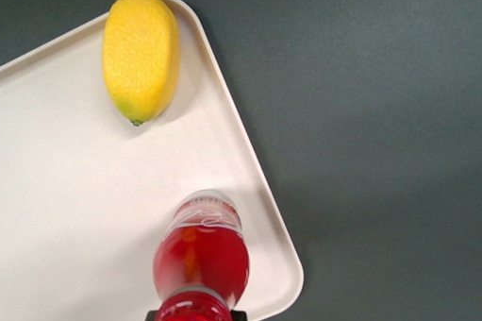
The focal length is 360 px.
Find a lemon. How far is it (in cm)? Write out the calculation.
Pixel: (141, 56)
Edges: (102, 58), (179, 58)
Apparent size = 179 - 102 = 77 px
Physical size: about 4.9 cm
Depth = focal length * physical size / apparent size = 360 * 4.9 / 77 = 22.9 cm
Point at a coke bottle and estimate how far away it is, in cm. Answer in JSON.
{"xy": [200, 262], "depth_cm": 15.5}
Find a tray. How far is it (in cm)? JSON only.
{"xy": [51, 224], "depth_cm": 29.6}
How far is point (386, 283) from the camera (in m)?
0.30
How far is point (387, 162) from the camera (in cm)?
28.3
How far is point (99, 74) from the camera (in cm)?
27.3
